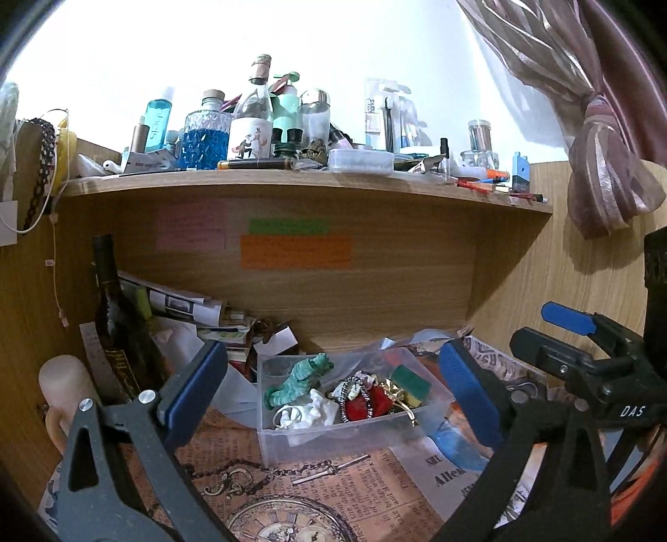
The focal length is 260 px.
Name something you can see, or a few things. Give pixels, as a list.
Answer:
- desk (333, 491)

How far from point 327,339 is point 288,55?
613 millimetres

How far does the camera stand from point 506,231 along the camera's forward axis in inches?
17.93

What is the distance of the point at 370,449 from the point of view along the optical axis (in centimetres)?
27.7

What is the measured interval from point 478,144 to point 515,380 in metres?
0.509

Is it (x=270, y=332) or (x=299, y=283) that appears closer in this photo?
(x=270, y=332)

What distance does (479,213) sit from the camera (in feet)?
1.751

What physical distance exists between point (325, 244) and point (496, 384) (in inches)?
16.90

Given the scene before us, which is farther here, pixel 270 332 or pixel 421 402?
pixel 270 332

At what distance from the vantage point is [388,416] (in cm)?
26.6

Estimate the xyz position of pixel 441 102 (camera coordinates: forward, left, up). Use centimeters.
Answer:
(47.9, -25.8, 40.1)

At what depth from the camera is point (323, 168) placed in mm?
250

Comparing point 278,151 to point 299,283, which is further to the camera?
point 299,283

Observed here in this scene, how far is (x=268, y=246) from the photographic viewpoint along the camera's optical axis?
0.460 m

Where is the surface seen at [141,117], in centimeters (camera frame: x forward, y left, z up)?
(24.7, 28.4, 22.5)

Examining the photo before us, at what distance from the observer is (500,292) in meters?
0.478

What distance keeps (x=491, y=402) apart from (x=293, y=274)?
44.0 cm

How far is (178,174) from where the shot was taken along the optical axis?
0.686ft
